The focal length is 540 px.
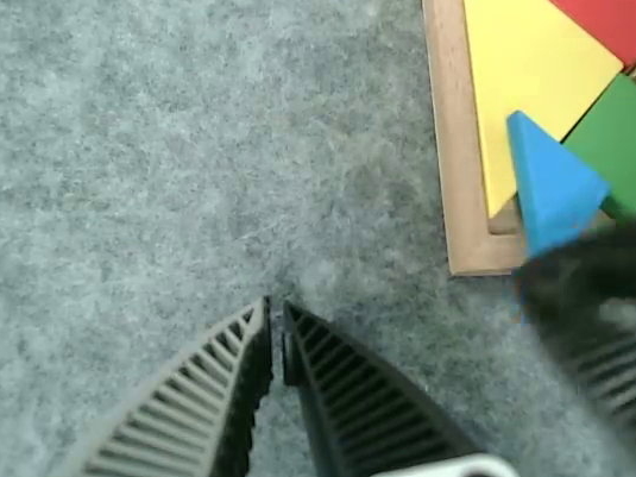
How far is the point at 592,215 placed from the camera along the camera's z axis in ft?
0.445

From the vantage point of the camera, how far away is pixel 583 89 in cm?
14.3

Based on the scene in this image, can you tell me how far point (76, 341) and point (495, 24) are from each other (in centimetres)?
13.5

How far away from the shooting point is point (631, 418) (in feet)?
0.235

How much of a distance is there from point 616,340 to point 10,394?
5.21 inches

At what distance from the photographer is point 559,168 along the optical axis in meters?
0.134

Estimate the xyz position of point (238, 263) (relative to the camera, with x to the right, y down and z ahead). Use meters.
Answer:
(-0.021, 0.007, 0.141)

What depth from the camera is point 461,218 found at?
0.453 feet

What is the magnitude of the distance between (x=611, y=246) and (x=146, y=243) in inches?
4.15

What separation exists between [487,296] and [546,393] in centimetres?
2.9

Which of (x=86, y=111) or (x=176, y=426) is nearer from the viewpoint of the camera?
(x=176, y=426)

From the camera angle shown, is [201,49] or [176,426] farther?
[201,49]

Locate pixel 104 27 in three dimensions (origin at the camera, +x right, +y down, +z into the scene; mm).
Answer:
(-58, -57, 148)

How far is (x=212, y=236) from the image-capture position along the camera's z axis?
5.56 inches

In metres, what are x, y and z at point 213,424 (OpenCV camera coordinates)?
(-0.017, 0.030, 0.087)

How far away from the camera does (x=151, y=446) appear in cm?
8.3

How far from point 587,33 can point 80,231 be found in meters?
0.143

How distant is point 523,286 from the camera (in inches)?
3.90

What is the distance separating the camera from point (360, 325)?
14.0cm

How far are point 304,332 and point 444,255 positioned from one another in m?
0.047
